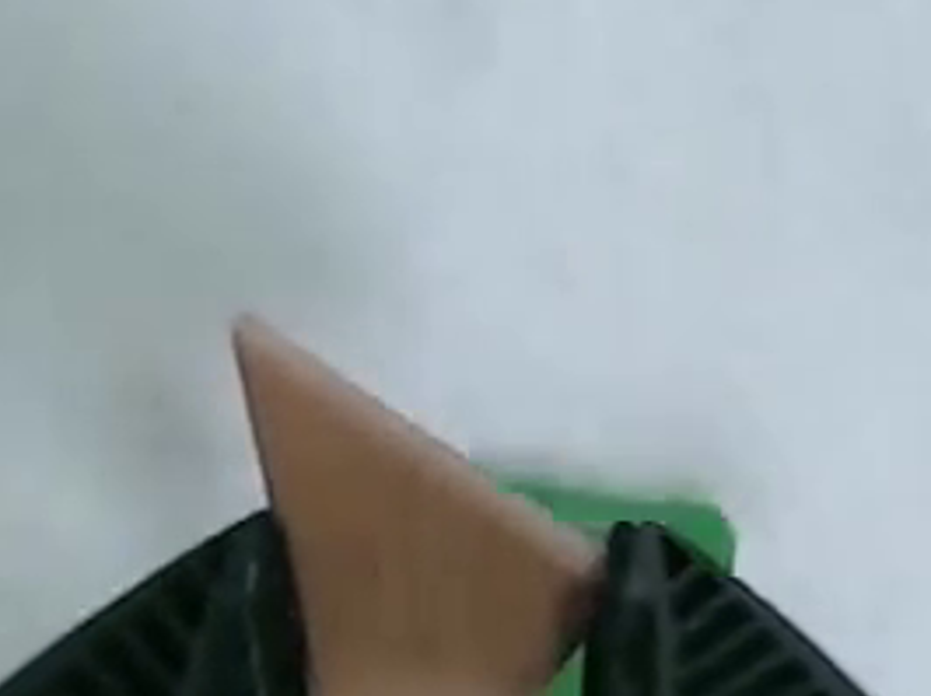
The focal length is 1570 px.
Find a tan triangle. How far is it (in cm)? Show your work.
Position in the image: (442, 589)
Opposite edges: (303, 617), (594, 553)
Apparent span = sqrt((594 - 303)^2 + (617 - 553)^2) = 298 px
True span: about 2.3 cm
Depth = focal length * true span / apparent span = 1570 * 2.3 / 298 = 12.1 cm
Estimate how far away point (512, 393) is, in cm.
16.0
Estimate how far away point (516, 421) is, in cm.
16.1
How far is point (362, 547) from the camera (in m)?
0.12
